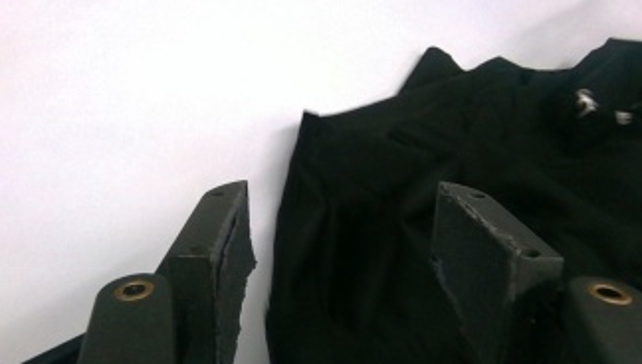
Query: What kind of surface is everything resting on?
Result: A plain white surface.
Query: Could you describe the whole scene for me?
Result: Two dark gripper fingers with worn edges reach in from the bottom of the view, each with a brass-coloured ring near its base. Between and beyond them, a wrinkled black cloth covers much of the right side, with a couple of small shiny bits near the upper right. The rest of the background is a plain, pale surface.
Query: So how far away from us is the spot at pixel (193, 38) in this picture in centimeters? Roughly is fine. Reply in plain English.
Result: The spot at pixel (193, 38) lies at roughly 27 cm from the camera.
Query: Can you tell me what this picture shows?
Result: A robot gripper's two dark fingers are positioned over a piece of crumpled black fabric lying on a white surface.
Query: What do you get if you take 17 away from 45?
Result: Taking 17 away from 45 leaves 28.
